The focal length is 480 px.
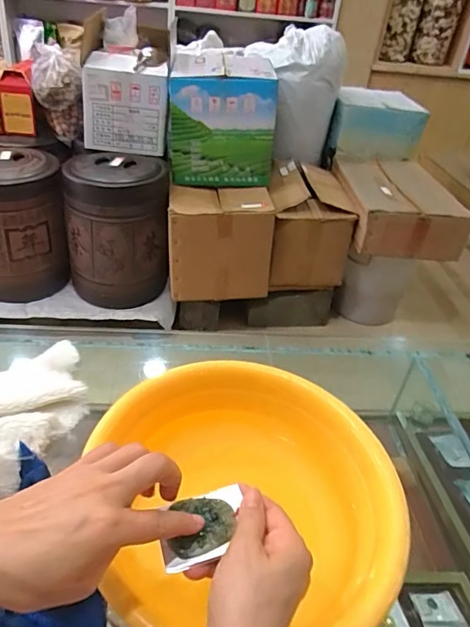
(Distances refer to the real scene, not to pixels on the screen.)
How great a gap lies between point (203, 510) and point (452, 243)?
1.712m

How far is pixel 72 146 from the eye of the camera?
1928 millimetres

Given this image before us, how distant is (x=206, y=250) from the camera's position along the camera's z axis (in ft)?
5.806

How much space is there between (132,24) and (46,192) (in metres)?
0.767

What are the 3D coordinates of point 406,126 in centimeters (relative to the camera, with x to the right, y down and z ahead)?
(78.0, -85.8, 217.4)

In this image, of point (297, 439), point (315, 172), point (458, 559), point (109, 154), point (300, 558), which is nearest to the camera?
point (300, 558)

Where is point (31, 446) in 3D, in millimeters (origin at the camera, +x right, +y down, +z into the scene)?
(-221, 143, 524)

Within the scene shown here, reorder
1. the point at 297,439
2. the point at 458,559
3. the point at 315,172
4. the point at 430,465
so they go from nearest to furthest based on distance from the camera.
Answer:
1. the point at 297,439
2. the point at 458,559
3. the point at 430,465
4. the point at 315,172

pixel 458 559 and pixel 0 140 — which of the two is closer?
pixel 458 559

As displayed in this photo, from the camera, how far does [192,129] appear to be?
1.751 meters

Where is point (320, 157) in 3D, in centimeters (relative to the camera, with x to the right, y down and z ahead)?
(40.1, -74.1, 223.7)

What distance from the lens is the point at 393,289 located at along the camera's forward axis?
2206 mm

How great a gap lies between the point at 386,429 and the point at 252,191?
124.4cm

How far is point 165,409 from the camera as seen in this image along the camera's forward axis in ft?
1.745

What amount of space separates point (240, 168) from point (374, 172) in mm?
636

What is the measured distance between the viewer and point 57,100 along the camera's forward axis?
1819 mm

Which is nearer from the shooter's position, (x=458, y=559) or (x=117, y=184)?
(x=458, y=559)

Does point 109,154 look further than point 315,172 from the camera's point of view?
No

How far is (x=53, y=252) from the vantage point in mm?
1853

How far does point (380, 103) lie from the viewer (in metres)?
2.223

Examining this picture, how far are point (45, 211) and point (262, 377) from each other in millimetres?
1437

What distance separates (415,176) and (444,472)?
177.4 cm

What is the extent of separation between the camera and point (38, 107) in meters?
1.837
